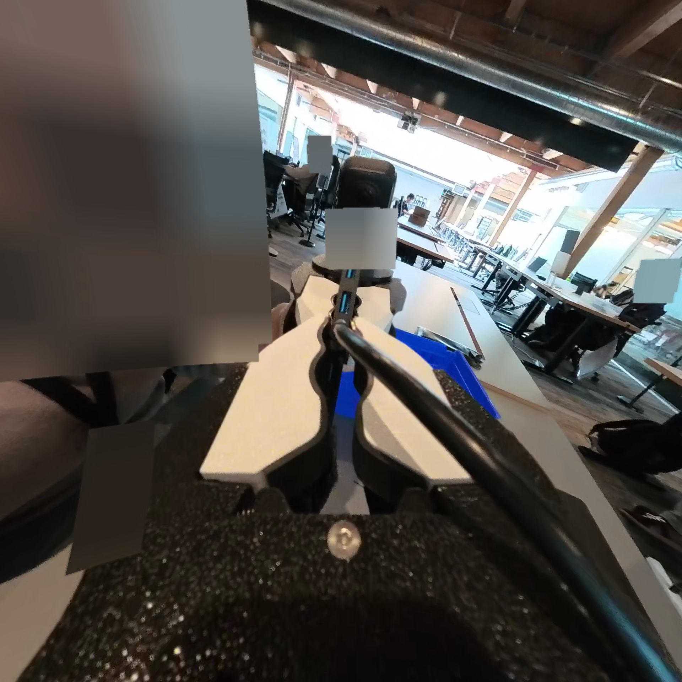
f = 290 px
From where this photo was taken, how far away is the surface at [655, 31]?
2.68 m
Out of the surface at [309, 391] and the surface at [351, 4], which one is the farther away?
the surface at [351, 4]
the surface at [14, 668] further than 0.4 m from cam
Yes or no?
no
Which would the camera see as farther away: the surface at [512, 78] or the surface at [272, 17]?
the surface at [272, 17]
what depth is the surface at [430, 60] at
3.78 m
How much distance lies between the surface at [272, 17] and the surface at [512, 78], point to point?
3.53 m
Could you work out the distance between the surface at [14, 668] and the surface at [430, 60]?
5.50 m
